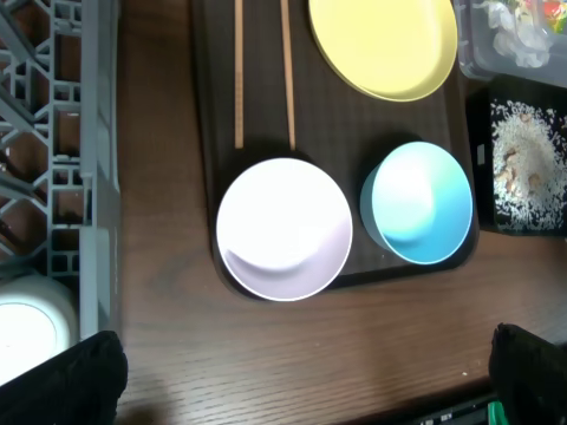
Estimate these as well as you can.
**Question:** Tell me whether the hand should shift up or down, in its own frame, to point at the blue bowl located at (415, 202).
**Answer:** Down

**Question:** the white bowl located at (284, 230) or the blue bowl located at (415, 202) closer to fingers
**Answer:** The white bowl

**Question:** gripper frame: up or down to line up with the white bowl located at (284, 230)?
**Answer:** Down

